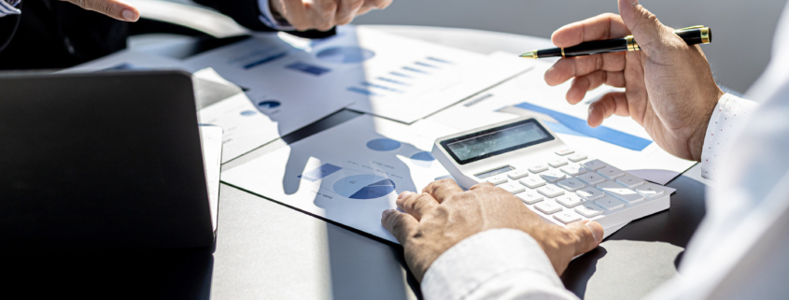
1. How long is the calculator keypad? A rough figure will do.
Estimated 12 cm.
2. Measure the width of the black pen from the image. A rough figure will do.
Maybe 1 cm.
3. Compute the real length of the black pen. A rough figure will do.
That's around 15 cm.
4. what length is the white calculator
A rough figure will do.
Best guess, 16 cm.
